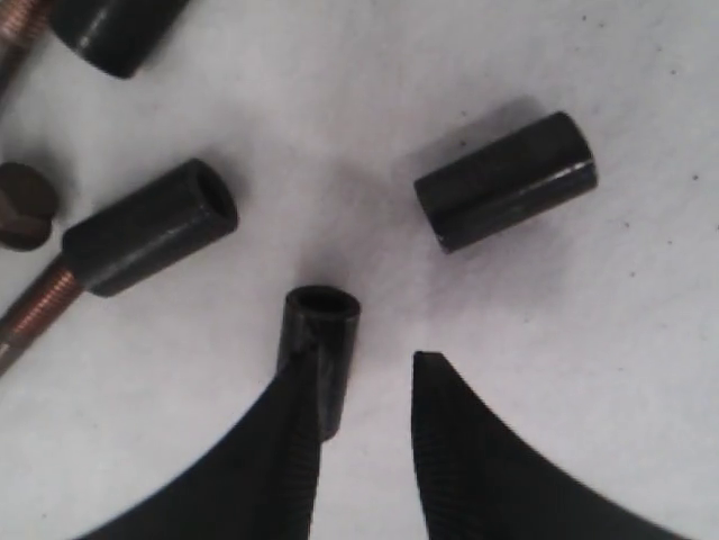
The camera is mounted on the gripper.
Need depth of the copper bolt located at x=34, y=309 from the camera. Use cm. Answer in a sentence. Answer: The copper bolt located at x=34, y=309 has a depth from the camera of 12.8 cm.
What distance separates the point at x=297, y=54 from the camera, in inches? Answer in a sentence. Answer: In camera coordinates, the point at x=297, y=54 has a depth of 4.8 in.
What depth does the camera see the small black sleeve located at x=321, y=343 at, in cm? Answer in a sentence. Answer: The small black sleeve located at x=321, y=343 sits 12.7 cm from the camera.
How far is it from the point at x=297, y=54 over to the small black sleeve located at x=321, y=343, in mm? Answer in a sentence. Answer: distance from the point at x=297, y=54 to the small black sleeve located at x=321, y=343 is roughly 64 mm
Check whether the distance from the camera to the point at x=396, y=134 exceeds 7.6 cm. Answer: yes
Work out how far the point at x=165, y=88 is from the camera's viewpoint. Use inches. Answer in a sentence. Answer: The estimated depth of the point at x=165, y=88 from the camera is 4.9 in.
